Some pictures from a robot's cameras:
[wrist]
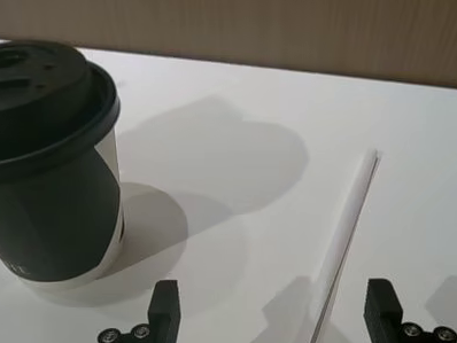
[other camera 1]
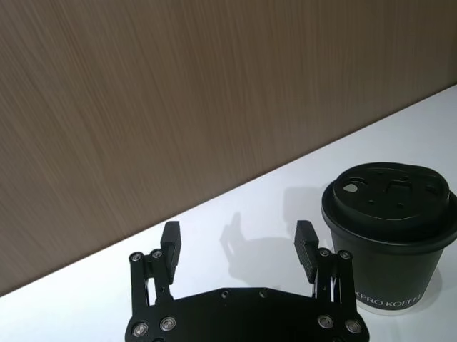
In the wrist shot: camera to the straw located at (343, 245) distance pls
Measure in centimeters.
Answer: 25.5 cm
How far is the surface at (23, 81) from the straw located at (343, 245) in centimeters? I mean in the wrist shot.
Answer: 18.2 cm
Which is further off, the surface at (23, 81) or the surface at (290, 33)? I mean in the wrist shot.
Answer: The surface at (290, 33)
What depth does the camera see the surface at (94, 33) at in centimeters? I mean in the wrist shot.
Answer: 45.8 cm
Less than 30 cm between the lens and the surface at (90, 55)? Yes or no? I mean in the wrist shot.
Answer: No
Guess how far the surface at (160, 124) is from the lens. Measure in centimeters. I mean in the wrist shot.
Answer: 35.8 cm
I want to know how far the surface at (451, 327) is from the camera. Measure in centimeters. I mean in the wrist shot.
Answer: 21.2 cm
